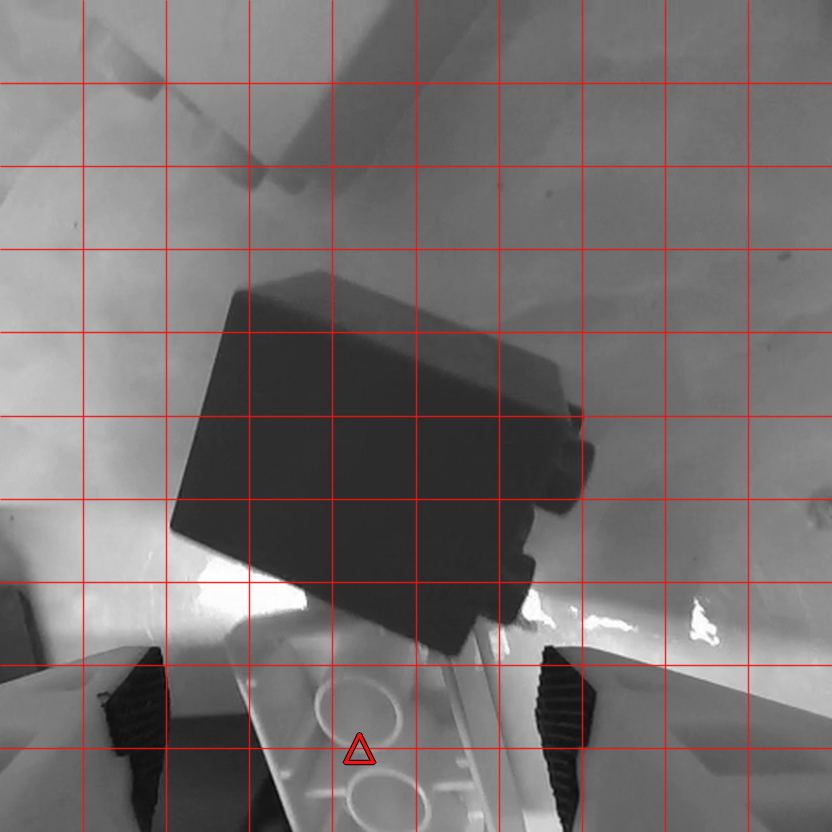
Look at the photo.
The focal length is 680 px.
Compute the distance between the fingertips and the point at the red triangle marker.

Around 1.2 cm to the point at the red triangle marker.

